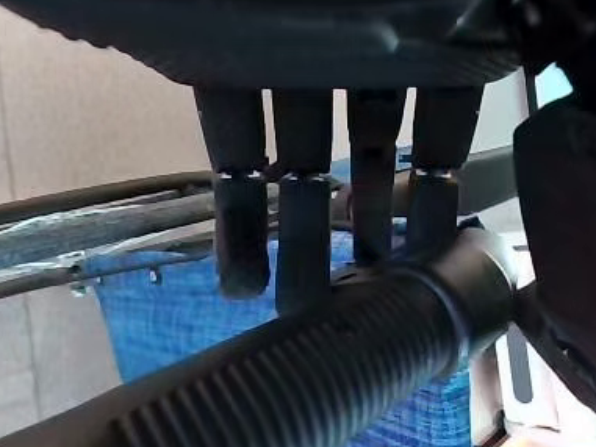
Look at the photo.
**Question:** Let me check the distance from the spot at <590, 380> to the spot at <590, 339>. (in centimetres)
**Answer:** 1 centimetre

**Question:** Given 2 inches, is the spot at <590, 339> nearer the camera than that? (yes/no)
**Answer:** no

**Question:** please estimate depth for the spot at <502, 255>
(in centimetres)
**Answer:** 10 centimetres

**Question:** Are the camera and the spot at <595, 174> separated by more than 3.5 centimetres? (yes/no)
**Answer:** yes

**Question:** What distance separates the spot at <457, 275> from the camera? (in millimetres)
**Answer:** 96 millimetres

